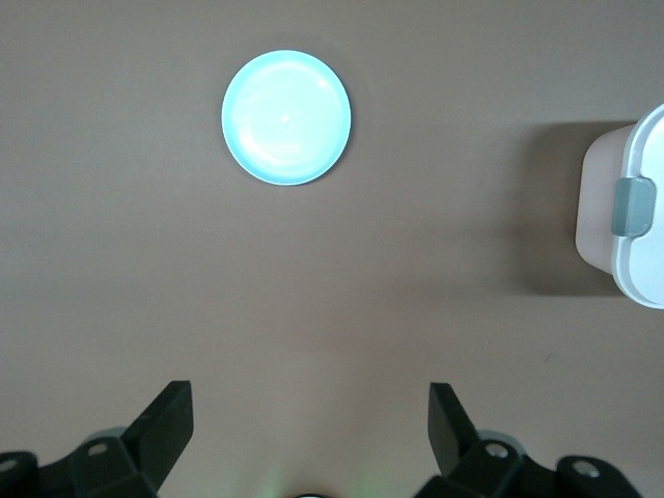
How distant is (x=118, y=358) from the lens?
67.0 cm

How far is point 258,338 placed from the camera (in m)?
0.652

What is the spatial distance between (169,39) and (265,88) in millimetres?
156

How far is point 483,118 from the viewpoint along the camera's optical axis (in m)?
0.575

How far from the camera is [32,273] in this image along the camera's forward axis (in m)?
0.650

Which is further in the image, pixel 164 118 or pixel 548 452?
pixel 548 452

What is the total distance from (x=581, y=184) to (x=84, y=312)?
0.797m

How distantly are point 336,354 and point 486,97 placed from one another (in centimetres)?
44.8

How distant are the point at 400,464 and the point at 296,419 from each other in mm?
195

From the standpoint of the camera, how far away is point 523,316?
0.625 m

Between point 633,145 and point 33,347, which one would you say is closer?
point 633,145

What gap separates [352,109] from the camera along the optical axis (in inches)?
22.92

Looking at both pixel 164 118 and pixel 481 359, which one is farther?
pixel 481 359

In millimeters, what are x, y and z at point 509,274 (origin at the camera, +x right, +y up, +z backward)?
(268, -32, -614)

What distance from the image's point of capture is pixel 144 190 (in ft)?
2.025

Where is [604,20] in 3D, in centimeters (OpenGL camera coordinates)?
(36.7, 31.9, -54.5)

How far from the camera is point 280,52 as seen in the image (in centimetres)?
55.6
